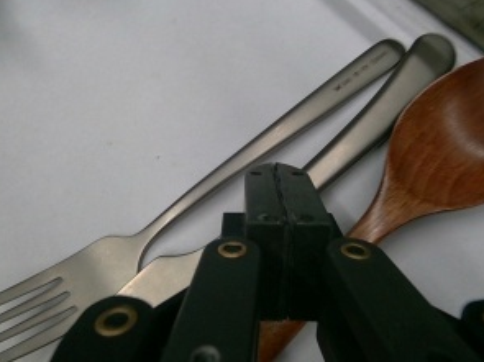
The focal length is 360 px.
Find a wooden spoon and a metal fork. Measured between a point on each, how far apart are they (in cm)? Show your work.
Wooden spoon: at (478, 126), depth ≈ 11.3 cm
Metal fork: at (89, 276), depth ≈ 11.9 cm
Gap in the image plane ≈ 13.6 cm
Depth gap = 11.9 − 11.3 = 0.6 cm
Straight-line distance = √(gap in the image plane² + depth gap²) = √(13.6² + 0.6²) = 13.6 cm
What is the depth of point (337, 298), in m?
0.061
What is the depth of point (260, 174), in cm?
9.5
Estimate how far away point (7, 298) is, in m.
0.121
